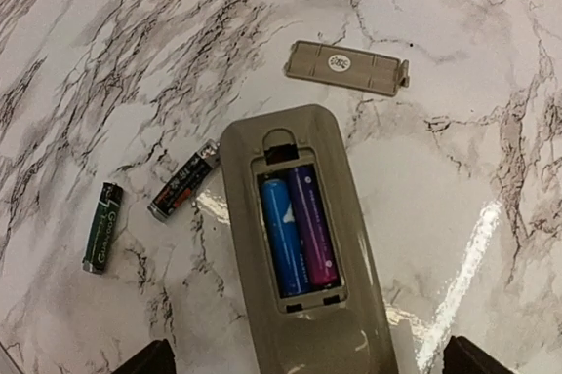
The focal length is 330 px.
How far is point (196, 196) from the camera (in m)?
0.14
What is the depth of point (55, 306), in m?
0.13
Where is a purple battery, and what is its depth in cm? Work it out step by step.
Pixel: (311, 223)
Opposite edges: (298, 168), (326, 286)
Apparent size = √((326 − 298)² + (286 − 168)²) = 121 px
True size ≈ 4.3 cm
Depth = focal length × true size ÷ apparent size = 330 × 4.3 ÷ 121 = 11.7 cm
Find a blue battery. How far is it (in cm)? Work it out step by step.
Pixel: (292, 272)
Opposite edges: (271, 179), (296, 294)
Apparent size = √((296 − 271)² + (294 − 179)²) = 118 px
True size ≈ 4.2 cm
Depth = focal length × true size ÷ apparent size = 330 × 4.2 ÷ 118 = 11.7 cm
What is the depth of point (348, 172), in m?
0.12
